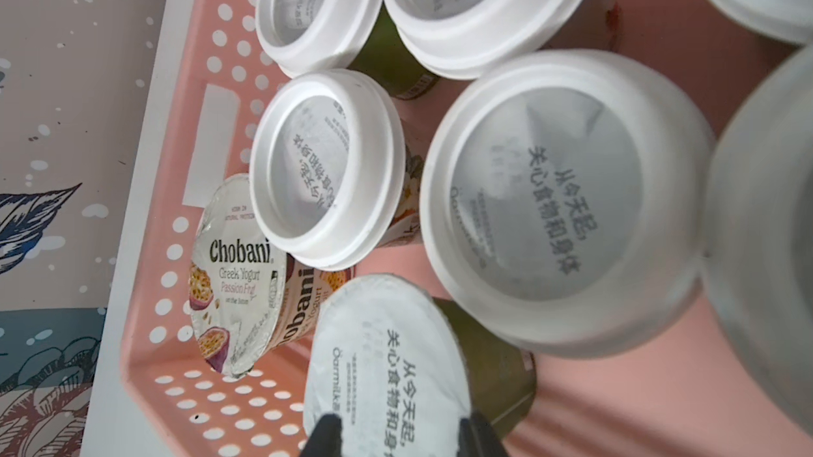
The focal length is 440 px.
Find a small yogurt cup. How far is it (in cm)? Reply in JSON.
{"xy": [336, 154], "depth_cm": 16.0}
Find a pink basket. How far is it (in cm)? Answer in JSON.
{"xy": [227, 423], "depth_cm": 19.5}
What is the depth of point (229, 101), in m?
0.249
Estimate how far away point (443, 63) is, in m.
0.139
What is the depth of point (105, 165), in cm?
54.4
